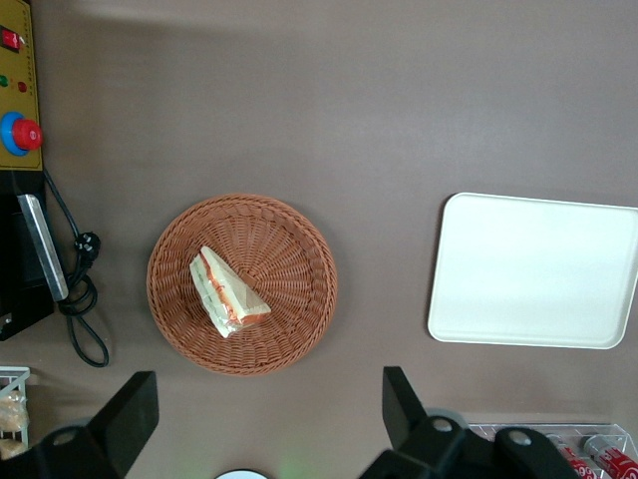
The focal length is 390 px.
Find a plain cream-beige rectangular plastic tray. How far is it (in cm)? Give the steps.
Position in the image: (534, 270)
Edges: (528, 345), (541, 200)
Size in the image = √((541 - 528)² + (345 - 200)²) = 146 px
Actual size ≈ 26.7 cm
Distance = focal length · actual size / size in the image = 390 · 26.7 / 146 = 71.3 cm
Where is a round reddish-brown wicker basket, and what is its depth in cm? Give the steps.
Position in the image: (289, 235)
Edges: (147, 284), (336, 284)
Size in the image = 336 - 147 = 189 px
Actual size ≈ 29.1 cm
Distance = focal length · actual size / size in the image = 390 · 29.1 / 189 = 60.0 cm
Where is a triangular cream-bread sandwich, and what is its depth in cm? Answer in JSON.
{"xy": [226, 293], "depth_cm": 55.4}
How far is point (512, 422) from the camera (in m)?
0.740
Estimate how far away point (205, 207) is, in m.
0.574
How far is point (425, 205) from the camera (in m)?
0.654
